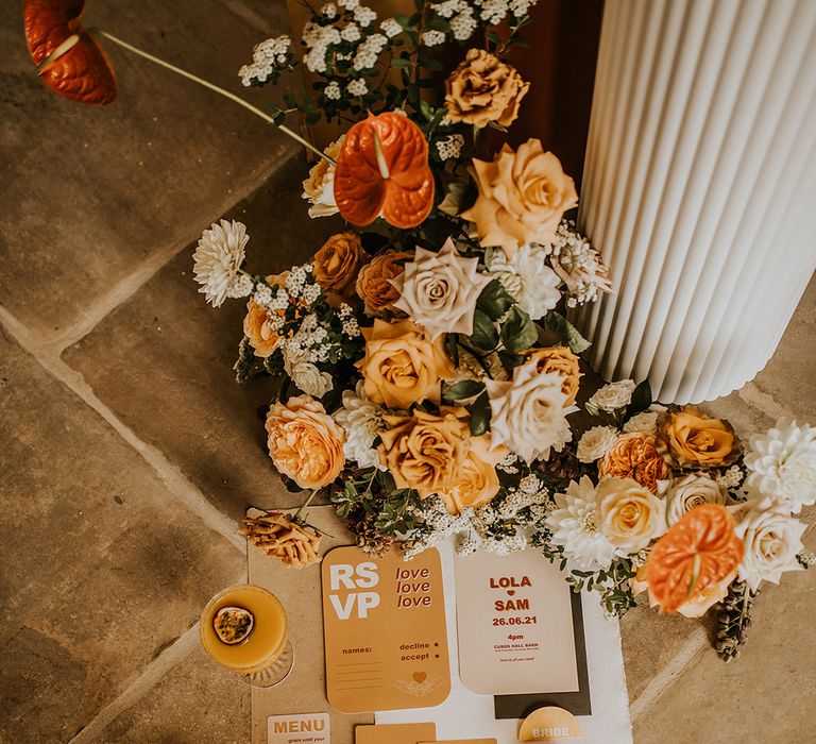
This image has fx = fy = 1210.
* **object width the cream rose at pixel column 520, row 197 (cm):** 9.4
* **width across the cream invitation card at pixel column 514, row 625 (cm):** 12.1
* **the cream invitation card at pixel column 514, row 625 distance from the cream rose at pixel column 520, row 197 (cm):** 48.1
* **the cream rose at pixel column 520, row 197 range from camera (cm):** 99.7
